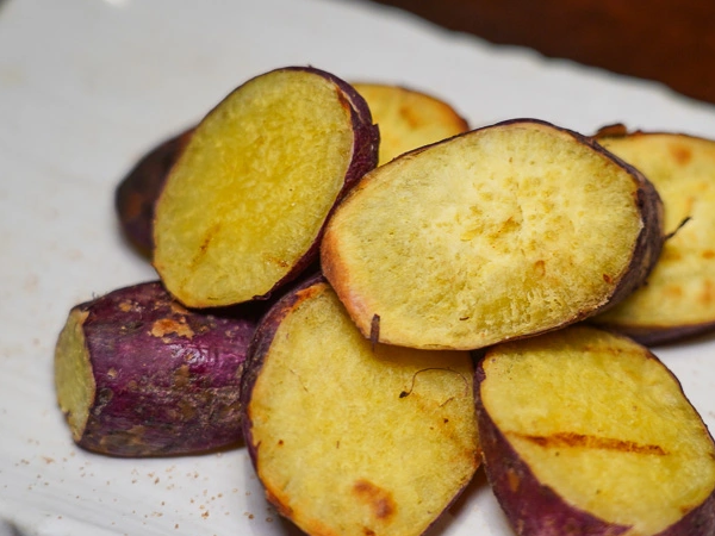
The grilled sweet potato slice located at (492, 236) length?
Around 6.3 cm
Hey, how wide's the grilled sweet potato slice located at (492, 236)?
Around 3.8 cm
